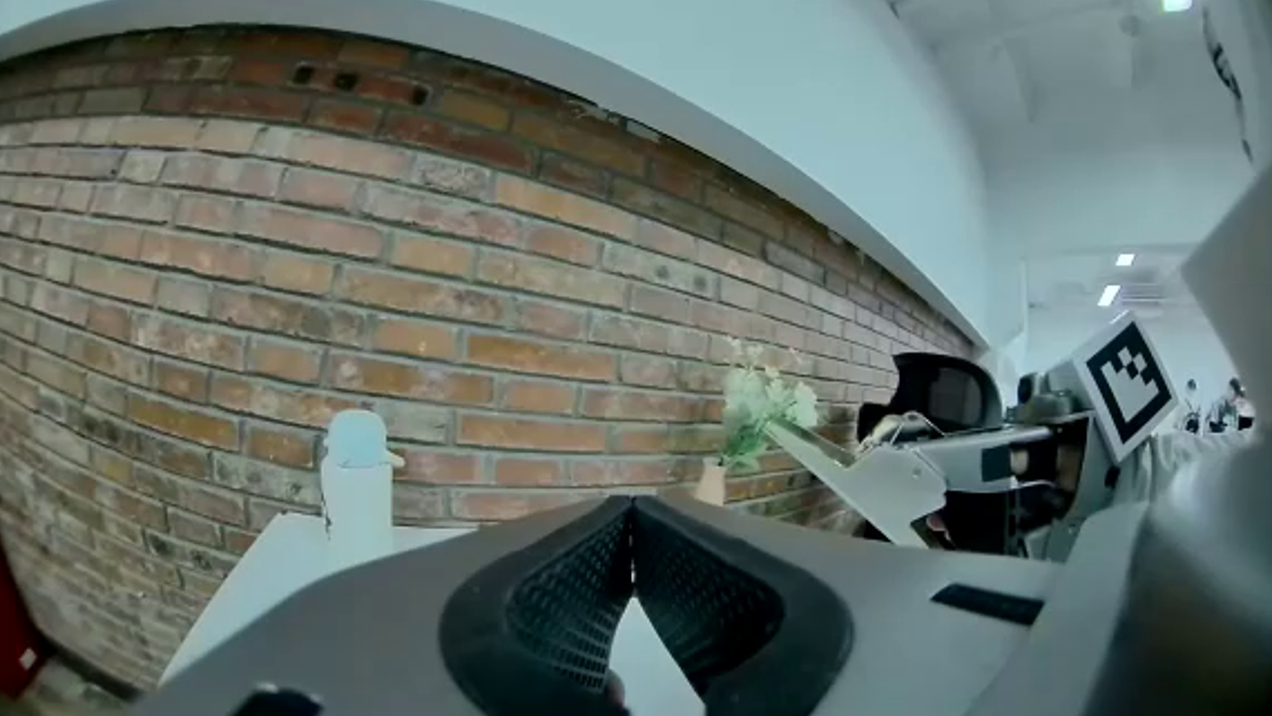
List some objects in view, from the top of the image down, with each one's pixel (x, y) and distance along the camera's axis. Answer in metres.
1. green potted plant: [755, 393]; 0.517 m
2. white bottle: [358, 465]; 0.294 m

